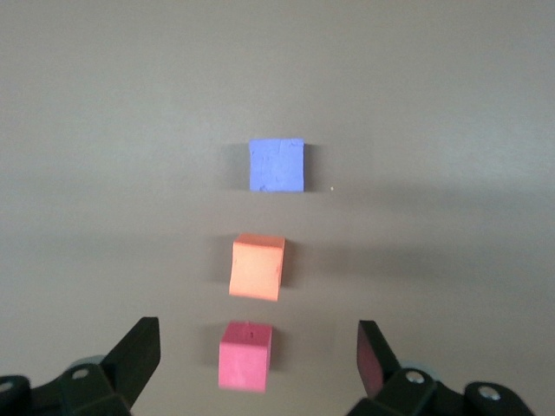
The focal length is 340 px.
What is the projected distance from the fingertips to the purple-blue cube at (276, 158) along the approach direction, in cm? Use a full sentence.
Depth-wise, along the approach, the purple-blue cube at (276, 158) lies in front of the fingers by 22.3 centimetres.
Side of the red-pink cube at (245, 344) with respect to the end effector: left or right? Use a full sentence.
With the gripper as reference, the red-pink cube at (245, 344) sits to the left.
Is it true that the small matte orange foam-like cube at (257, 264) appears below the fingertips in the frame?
No.
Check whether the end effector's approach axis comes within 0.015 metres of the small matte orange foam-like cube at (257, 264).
no
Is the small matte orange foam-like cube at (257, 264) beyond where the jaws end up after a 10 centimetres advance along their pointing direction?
yes
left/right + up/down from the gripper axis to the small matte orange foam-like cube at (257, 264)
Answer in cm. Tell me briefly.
Move the gripper 1.7 centimetres left and 2.0 centimetres down.
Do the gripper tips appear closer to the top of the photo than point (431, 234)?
No.
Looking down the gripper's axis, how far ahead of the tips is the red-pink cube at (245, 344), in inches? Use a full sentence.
The fingertips would come level with the red-pink cube at (245, 344) after a forward move of 9.5 inches.
